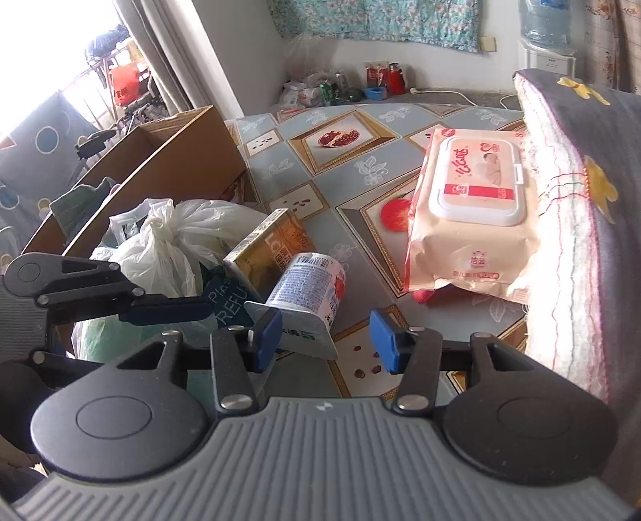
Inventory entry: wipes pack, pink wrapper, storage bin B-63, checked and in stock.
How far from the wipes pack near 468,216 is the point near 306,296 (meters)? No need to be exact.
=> 0.13
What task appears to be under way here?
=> The gripper seems to be handling or sorting household items on the patterned surface.
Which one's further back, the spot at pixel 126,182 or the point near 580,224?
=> spot at pixel 126,182
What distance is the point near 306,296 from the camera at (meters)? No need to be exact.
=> 0.20
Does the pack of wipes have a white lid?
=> Yes, it has a white lid.
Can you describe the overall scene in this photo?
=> A two-fingered black gripper with blue tips is held over a patterned surface in a cluttered room. On the surface are a pink pack of wipes, a white container, a small box and a plastic bag, with an open brown cardboard box to the left. A bright opening, a flowered cloth and a water bottle on a dispenser can be seen in the background.
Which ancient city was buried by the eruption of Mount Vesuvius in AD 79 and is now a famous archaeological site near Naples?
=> Pompeii was buried by the eruption of Mount Vesuvius in AD 79.
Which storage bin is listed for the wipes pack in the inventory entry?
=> The wipes pack is listed in storage bin B-63.
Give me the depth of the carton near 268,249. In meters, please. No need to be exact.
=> 0.24
